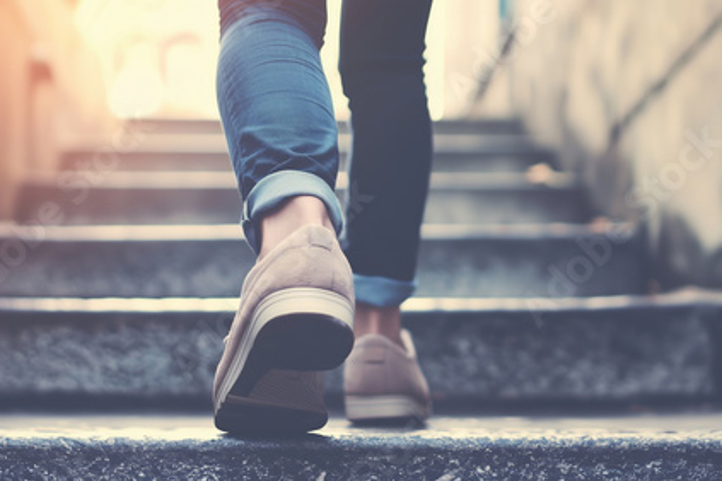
Input: Would a 5 centimeters slot accommodate the rubber outsole at (285, 374) widthwise? Write 1 for yes and 0 for no.
Output: 0
Input: The rubber outsole at (285, 374) — depth in centimeters? No need to be exact.
Output: 104 centimeters
Input: how wide would u say the beige sneaker at (287, 336) is
Use centimeters. No need to be exact.
Output: 10 centimeters
Input: What's the grasp width for the shoe heel at (304, 330) in centimeters? No need to be exact.
Output: 7 centimeters
Input: Tell me the distance from the viewpoint to the beige sneaker at (287, 336). Use centimeters. No need to be exact.
Output: 96 centimeters
